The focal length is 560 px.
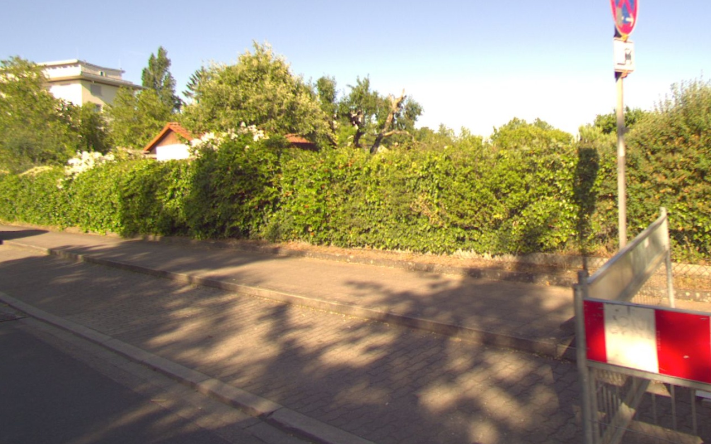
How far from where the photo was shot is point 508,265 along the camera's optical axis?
7.10 m

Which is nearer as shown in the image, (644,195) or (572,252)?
(644,195)

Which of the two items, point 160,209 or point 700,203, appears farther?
point 160,209

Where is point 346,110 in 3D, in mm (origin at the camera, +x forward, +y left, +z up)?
(17141, 275, 3342)

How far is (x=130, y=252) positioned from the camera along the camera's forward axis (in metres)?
12.4

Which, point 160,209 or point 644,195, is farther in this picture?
point 160,209

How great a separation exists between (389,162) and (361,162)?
60 centimetres

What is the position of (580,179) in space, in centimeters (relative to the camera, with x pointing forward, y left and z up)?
(644, -271, 49)

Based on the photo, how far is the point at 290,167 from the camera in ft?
34.1

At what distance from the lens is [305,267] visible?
881 centimetres

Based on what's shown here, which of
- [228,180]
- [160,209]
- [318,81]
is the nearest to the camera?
[228,180]

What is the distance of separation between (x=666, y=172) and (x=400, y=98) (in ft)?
51.6

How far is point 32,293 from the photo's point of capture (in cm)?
941

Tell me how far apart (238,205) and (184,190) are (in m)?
2.36

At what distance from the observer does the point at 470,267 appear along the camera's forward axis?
732cm

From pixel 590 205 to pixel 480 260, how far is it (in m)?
1.75

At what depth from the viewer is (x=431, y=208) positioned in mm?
8143

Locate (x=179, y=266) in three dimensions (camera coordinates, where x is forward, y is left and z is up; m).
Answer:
(10.01, 2.99, -0.73)

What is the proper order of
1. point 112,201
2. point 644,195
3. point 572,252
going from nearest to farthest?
1. point 644,195
2. point 572,252
3. point 112,201

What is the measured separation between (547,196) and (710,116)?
81.5 inches

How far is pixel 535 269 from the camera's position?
22.1 feet

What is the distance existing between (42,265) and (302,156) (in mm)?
6119

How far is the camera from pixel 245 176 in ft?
35.6
